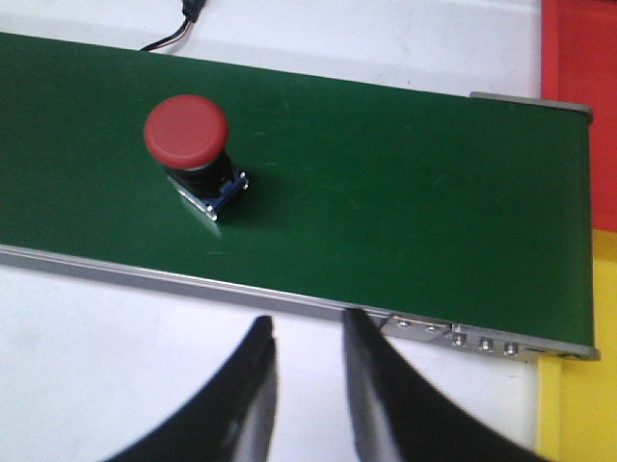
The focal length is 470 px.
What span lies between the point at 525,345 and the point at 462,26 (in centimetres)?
28.5

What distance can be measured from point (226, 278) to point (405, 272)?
101 millimetres

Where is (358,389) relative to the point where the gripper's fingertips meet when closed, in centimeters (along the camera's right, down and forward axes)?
(0.6, -0.1, -3.0)

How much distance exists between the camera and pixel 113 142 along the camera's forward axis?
0.30 m

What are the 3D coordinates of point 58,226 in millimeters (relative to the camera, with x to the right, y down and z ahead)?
(-144, 4, 279)

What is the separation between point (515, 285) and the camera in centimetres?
26.6

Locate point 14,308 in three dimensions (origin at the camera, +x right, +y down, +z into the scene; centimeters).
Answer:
(-20.2, 6.2, 33.3)

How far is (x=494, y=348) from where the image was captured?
0.27 metres

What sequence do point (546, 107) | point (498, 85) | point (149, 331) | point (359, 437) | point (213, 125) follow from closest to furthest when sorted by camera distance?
point (359, 437), point (213, 125), point (546, 107), point (149, 331), point (498, 85)

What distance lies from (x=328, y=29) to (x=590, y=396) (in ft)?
1.12

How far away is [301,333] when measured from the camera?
326 millimetres

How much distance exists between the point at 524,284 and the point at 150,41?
1.149 ft

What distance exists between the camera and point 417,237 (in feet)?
0.90

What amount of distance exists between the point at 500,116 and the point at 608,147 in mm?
128

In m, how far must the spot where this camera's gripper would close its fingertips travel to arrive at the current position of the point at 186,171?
0.12

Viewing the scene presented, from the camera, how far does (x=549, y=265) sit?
270mm

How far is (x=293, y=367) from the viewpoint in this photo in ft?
1.04

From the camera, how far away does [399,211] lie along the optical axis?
0.28 m

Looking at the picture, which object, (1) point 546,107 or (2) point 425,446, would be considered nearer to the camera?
(2) point 425,446

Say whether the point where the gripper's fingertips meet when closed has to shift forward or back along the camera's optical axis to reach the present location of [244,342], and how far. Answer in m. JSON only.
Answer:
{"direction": "back", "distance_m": 0.022}

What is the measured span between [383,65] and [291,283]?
226mm

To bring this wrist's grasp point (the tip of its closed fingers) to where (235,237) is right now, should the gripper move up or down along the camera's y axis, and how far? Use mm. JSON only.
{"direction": "up", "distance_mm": 22}

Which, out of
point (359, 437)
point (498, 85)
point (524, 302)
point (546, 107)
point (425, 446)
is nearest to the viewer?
point (425, 446)

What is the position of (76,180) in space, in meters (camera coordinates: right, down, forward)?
(-0.138, -0.024, 0.289)

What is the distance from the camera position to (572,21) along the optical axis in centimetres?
41.3

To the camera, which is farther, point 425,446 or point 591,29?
point 591,29
